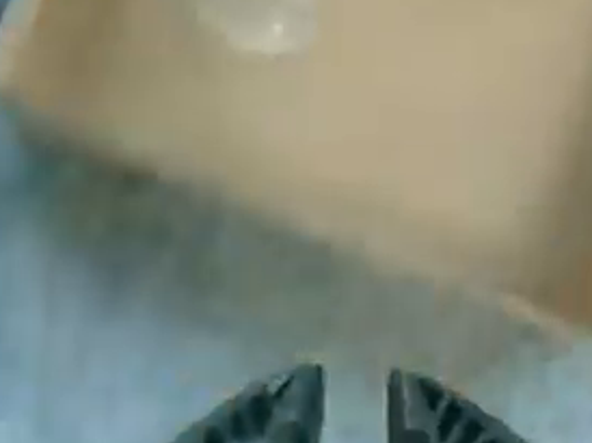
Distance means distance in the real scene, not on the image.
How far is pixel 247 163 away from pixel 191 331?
0.143 ft

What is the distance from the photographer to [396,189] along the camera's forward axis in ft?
0.81

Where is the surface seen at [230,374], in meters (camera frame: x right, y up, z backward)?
(-0.016, -0.037, -0.241)

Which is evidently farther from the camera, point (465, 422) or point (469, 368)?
point (469, 368)

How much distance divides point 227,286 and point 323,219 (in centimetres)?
2.9

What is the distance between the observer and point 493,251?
0.812ft

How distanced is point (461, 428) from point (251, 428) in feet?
0.08

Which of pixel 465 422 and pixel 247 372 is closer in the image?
pixel 465 422

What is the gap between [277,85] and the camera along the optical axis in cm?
25.0

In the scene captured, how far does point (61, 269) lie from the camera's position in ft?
0.80

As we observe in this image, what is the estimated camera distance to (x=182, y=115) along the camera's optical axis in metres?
0.25

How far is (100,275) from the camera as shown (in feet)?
0.80

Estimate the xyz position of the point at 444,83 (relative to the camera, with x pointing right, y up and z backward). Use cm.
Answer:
(3.9, 3.6, -25.3)

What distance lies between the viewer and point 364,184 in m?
0.25

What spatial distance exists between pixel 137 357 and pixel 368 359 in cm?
5.6

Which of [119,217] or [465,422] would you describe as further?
[119,217]

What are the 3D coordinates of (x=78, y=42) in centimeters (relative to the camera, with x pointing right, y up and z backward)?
(-5.0, 4.2, -23.8)

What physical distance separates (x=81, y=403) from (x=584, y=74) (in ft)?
0.50

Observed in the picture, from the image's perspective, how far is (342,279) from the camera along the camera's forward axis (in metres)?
0.25

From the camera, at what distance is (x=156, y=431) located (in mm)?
238

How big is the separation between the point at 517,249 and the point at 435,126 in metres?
0.04
